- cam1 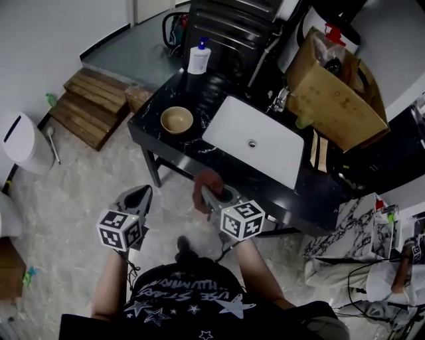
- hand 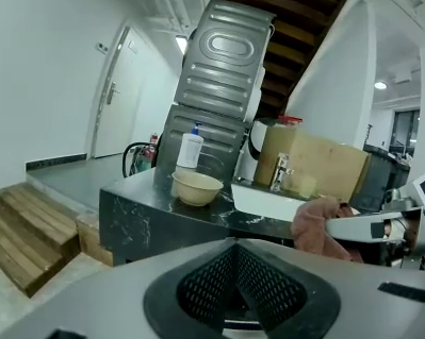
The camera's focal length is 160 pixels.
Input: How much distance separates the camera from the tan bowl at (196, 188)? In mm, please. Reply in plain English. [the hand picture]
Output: 321 mm or so.
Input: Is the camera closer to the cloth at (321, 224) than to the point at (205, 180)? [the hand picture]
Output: Yes.
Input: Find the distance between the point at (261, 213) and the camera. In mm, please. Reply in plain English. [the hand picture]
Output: 404 mm.
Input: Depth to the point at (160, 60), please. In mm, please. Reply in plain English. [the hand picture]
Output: 3024 mm or so.
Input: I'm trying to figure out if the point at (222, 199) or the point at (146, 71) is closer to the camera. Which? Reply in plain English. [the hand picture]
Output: The point at (222, 199) is closest.
